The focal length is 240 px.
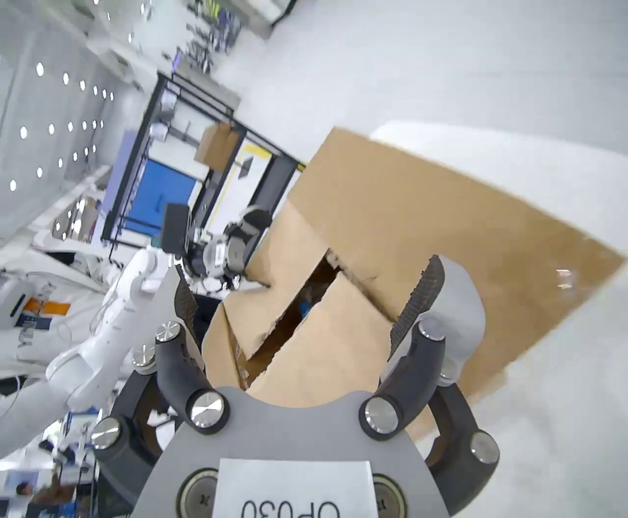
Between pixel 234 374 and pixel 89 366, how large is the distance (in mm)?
345

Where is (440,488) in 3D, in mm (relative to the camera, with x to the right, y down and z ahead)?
(35, 59, 53)

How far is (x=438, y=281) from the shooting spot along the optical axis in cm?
8.7

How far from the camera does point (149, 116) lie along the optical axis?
841 mm

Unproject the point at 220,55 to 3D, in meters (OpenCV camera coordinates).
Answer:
(-1.393, -3.445, 4.013)

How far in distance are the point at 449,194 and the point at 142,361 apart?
20.5cm

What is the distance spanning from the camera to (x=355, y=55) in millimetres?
1800

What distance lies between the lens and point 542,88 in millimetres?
769

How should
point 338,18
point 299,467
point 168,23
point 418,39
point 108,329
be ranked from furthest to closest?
point 168,23
point 338,18
point 418,39
point 108,329
point 299,467

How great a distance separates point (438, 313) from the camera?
0.078 m

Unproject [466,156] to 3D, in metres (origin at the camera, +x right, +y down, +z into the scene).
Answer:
(0.236, -0.135, 0.320)

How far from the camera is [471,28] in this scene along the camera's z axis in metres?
1.058

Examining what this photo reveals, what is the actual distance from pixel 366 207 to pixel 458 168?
20.7cm

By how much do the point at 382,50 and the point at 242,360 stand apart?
2.079 metres

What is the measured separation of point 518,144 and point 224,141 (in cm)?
102.6

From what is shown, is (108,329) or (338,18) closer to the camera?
(108,329)

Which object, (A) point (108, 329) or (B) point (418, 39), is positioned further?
(B) point (418, 39)

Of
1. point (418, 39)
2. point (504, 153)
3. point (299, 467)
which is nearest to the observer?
point (299, 467)

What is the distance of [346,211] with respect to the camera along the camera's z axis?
0.245 m

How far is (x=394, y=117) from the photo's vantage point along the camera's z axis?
131.7 centimetres

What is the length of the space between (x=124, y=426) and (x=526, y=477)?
0.342 m

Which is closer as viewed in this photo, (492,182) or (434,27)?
(492,182)

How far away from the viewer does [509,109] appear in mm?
853
